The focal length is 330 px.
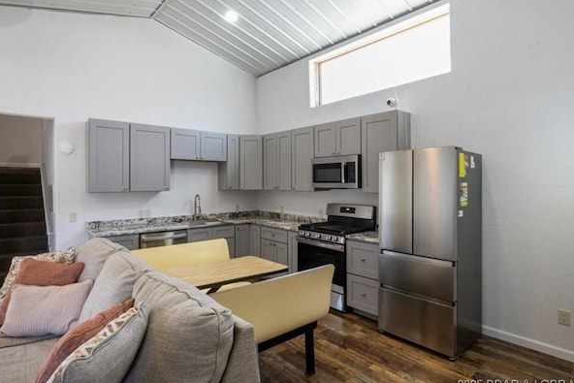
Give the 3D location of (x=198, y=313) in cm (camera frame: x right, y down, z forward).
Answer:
(-33, 46, 125)

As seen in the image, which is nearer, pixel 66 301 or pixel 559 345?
pixel 66 301

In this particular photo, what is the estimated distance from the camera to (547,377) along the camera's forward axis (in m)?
2.49

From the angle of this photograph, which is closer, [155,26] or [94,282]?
[94,282]

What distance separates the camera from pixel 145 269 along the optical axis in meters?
1.86

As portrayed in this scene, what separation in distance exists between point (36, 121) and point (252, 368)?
764 cm

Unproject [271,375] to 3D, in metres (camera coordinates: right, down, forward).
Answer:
(-0.12, 1.40, 2.52)

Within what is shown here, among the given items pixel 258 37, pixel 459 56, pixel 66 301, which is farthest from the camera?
pixel 258 37

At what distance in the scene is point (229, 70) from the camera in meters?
5.52

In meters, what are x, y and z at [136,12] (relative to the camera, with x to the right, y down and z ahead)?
(-2.02, -2.41, 4.40)

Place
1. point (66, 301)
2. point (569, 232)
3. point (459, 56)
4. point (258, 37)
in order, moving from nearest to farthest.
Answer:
1. point (66, 301)
2. point (569, 232)
3. point (459, 56)
4. point (258, 37)

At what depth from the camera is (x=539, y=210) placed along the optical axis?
2857 millimetres

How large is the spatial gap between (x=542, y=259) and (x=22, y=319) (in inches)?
154

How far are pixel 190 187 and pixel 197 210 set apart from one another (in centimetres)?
38

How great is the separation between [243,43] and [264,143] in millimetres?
1503

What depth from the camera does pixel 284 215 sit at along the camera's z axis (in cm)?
537

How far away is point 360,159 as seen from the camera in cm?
388

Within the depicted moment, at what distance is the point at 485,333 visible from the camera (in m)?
3.18

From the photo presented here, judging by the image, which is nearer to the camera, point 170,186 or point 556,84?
point 556,84

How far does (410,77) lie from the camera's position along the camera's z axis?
12.4 feet

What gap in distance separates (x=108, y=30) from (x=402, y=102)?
3912 millimetres

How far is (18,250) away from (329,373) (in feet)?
16.3

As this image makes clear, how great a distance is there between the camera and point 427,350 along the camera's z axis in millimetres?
2921
